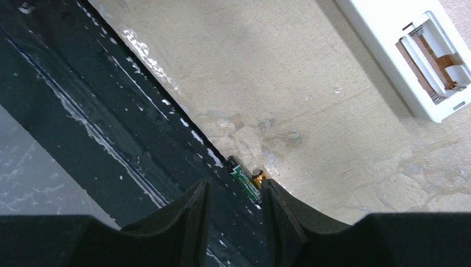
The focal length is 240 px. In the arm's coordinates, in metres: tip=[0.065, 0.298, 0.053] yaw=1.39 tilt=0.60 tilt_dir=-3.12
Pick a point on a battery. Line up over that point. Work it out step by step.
Battery: pixel (239, 173)
Where the gripper would land: (245, 158)
Error right in the picture ≈ -0.003 m
Error up in the picture ≈ -0.011 m
Picture right, in the arm's axes = (cos(yaw), sin(yaw)) = (cos(1.39), sin(1.39)) = (0.180, 0.984)
Picture up, in the arm's axes = (-sin(yaw), cos(yaw)) = (-0.984, 0.180)
Move = error right × picture right + error up × picture up = -0.003 × (0.180, 0.984) + (-0.011) × (-0.984, 0.180) = (0.010, -0.005) m
New position = tip + move = (0.065, 0.298) + (0.010, -0.005) = (0.075, 0.293) m
Distance to move = √(0.010² + (-0.005)²) = 0.011 m
Lined up to begin with (within 0.02 m)? 0.011 < 0.02, so yes
